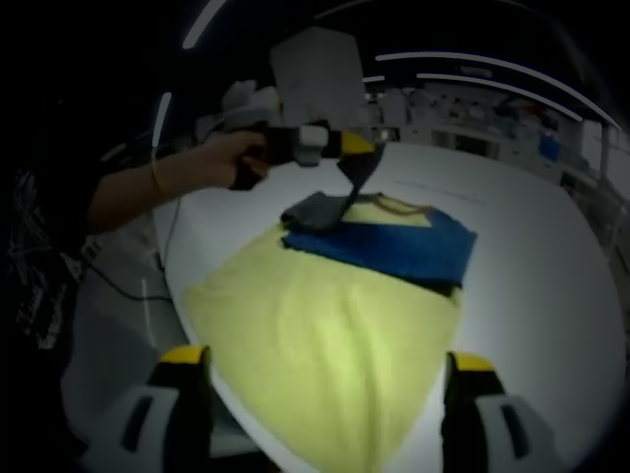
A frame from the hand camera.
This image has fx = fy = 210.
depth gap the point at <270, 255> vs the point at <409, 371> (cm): 18.1
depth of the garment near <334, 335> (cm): 20.7
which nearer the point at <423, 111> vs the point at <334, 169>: point at <334, 169>
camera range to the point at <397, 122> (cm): 200.5
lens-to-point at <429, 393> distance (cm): 13.7
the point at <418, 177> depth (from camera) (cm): 52.4
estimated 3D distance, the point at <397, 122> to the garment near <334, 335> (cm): 262.2
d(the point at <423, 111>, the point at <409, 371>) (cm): 261.8
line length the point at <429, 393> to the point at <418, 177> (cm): 55.2
